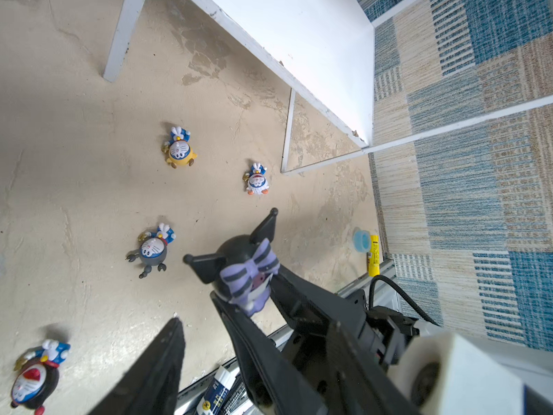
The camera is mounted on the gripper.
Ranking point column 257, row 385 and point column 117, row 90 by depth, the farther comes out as point column 117, row 90.
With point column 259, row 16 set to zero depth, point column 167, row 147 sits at 8.9 cm.
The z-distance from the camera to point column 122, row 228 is 24.6 cm.
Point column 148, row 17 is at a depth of 28.3 cm.
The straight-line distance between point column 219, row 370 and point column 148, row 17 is 43.8 cm.
